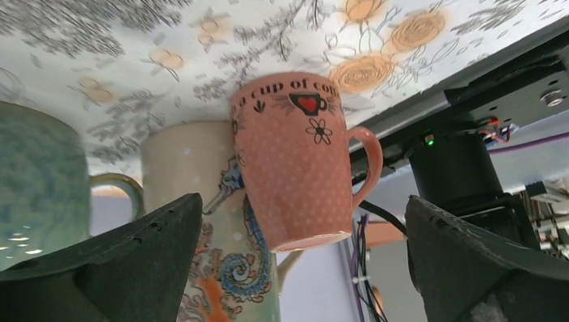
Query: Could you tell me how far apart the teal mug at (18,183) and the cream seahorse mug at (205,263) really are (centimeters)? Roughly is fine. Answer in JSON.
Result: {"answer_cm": 10}
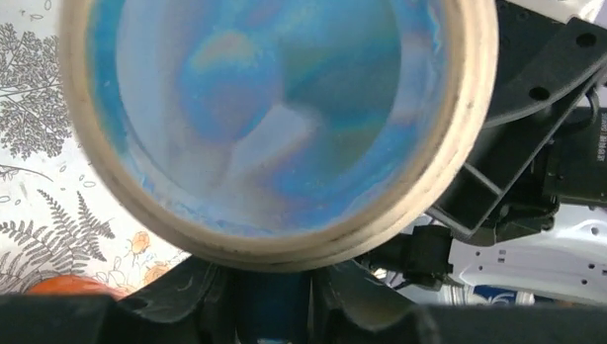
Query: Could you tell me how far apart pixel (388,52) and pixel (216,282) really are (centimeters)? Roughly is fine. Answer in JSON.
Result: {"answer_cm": 6}
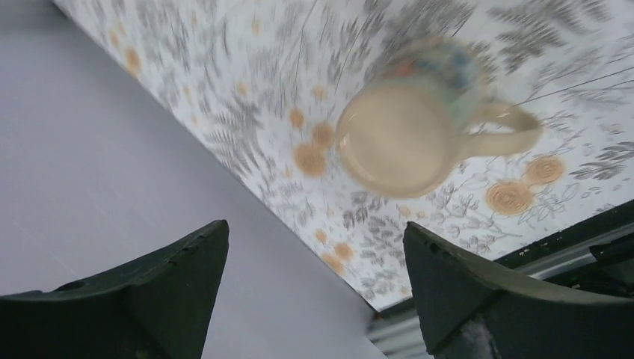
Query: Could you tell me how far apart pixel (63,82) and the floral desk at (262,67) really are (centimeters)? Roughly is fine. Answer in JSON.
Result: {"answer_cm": 31}
